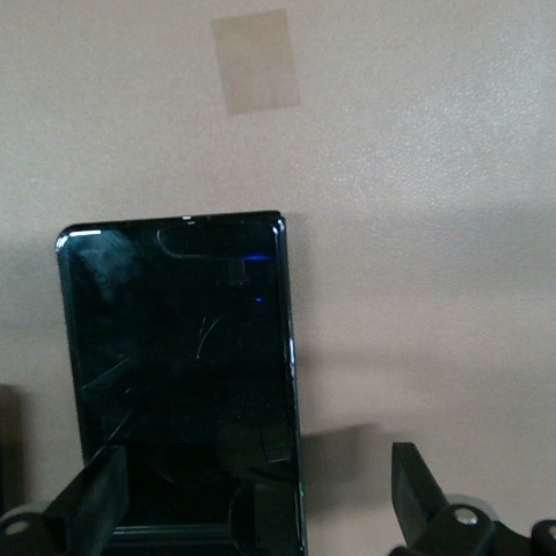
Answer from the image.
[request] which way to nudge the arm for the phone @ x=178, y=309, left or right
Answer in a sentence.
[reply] Relative to the gripper, the phone @ x=178, y=309 is on the left.
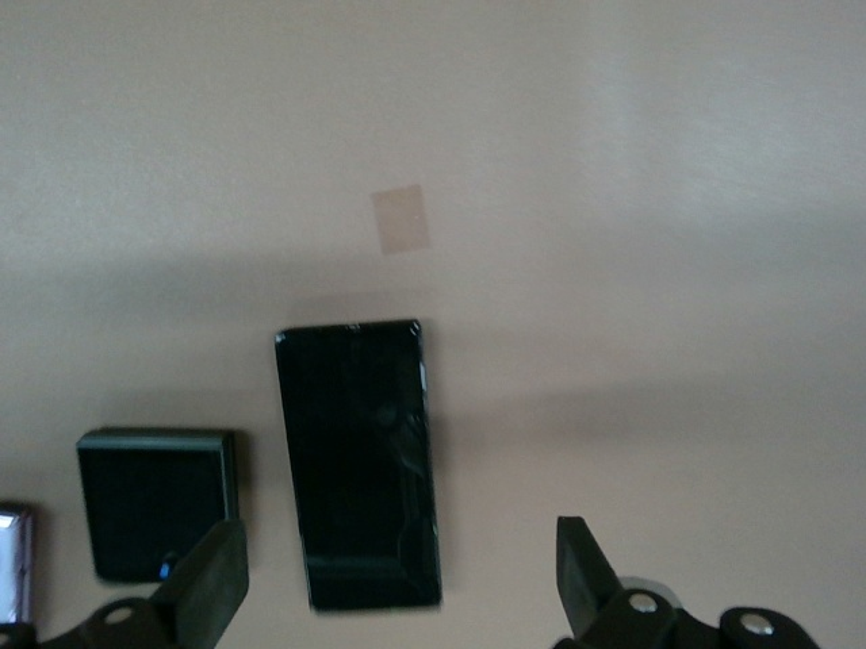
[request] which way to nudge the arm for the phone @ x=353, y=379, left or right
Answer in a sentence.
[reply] Relative to the gripper, the phone @ x=353, y=379 is on the left.
